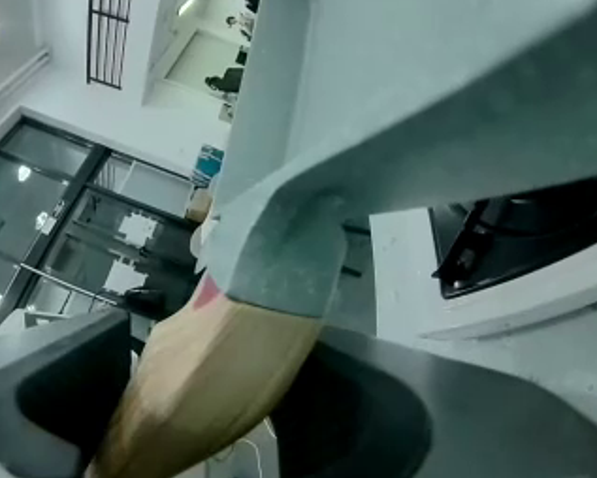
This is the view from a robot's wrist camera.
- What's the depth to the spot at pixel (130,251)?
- 167.0 in
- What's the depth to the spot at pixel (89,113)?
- 163.3 in
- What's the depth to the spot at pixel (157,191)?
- 192.9 in
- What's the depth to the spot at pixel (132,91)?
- 179.9 in
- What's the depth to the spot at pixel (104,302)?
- 144.7 in
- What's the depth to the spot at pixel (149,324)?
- 155.9 in
